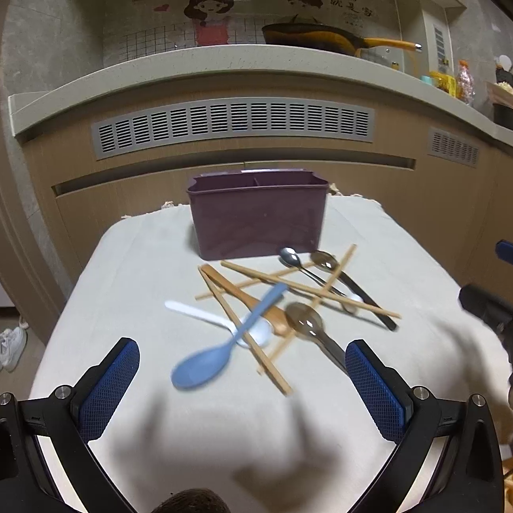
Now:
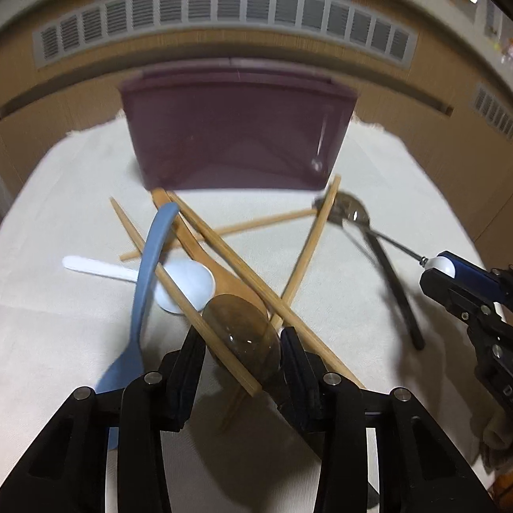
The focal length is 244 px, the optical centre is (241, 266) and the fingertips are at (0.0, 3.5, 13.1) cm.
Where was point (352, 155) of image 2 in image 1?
[336, 222]
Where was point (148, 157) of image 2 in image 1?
[211, 239]
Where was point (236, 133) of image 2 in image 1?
[262, 222]
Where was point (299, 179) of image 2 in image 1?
[301, 246]
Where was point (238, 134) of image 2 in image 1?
[263, 222]
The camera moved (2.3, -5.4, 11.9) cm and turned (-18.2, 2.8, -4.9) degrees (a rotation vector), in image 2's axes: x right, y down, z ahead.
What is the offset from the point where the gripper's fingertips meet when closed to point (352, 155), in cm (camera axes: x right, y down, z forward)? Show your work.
Match in image 1: (336, 222)
Lens distortion: too large to triangulate
Estimated depth ≈ 27.0 cm
Right of the camera ≈ 14.4 cm
Down from the camera ≈ -14.5 cm
From the fingertips = (right, down, depth) - fingertips = (14.4, -14.5, 27.0) - (0.0, 3.5, 13.1) = (14.4, -18.0, 13.9) cm
Would the fingertips close on that exact spot? no
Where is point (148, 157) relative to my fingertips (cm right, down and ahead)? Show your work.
Match in image 1: (211, 239)
Lens distortion: too large to triangulate
Estimated depth ≈ 17.5 cm
Right of the camera ≈ -7.6 cm
Down from the camera ≈ -8.9 cm
From the fingertips = (right, down, depth) - fingertips = (-7.6, -8.9, 17.5) - (0.0, 3.5, 13.1) = (-7.6, -12.4, 4.4) cm
Would the fingertips close on that exact spot? no
